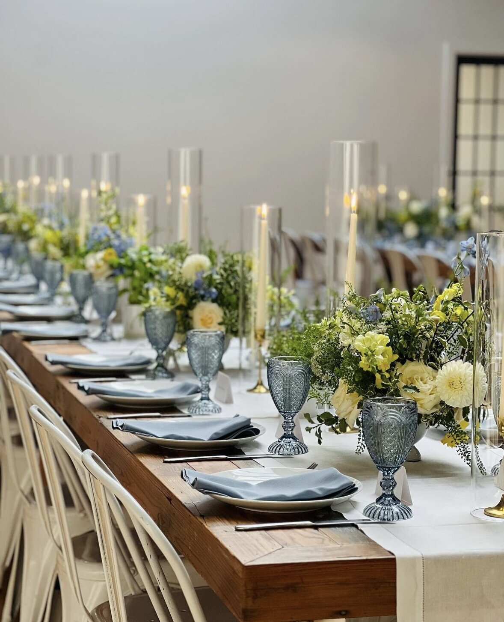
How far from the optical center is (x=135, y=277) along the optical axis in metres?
3.04

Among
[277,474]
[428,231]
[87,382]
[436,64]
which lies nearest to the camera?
[277,474]

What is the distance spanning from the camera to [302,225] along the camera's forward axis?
9664 millimetres

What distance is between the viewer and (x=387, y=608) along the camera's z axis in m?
1.15

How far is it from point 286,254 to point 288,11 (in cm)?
751

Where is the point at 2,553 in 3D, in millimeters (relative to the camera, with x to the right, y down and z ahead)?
(-753, 730, 2873)

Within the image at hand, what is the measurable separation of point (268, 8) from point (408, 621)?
29.0 ft

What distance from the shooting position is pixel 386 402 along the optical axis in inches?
53.0

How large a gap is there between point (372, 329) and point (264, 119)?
8052mm

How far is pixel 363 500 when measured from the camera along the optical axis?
1384mm

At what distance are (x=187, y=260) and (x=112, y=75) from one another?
6.68m

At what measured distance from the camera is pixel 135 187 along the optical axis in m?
8.92

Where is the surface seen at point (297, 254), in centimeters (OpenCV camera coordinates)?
(40, -50, 838)

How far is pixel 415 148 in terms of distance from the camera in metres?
10.1

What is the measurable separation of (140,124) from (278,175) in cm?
149

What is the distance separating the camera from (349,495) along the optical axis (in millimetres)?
1317

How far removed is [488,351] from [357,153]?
936 mm

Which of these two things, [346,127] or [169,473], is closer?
[169,473]

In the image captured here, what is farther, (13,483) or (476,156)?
(476,156)

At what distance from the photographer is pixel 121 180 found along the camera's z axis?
8844mm

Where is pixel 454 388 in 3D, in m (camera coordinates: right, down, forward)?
(0.32, 0.12, 1.49)

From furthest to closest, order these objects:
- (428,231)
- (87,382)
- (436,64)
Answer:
(436,64), (428,231), (87,382)
